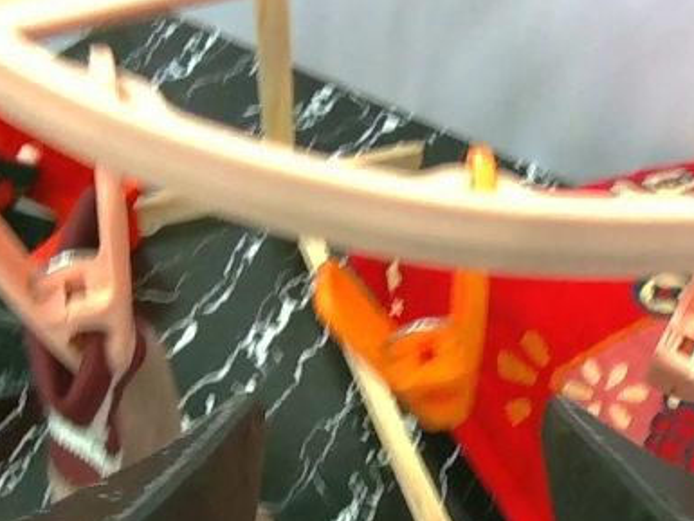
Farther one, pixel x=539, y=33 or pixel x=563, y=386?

pixel x=539, y=33

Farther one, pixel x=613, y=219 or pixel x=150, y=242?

pixel x=150, y=242

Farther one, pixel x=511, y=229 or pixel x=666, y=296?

pixel x=666, y=296

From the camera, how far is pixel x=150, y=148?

129mm

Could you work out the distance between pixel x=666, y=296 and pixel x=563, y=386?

78mm

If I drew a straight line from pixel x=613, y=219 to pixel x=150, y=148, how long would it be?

84mm

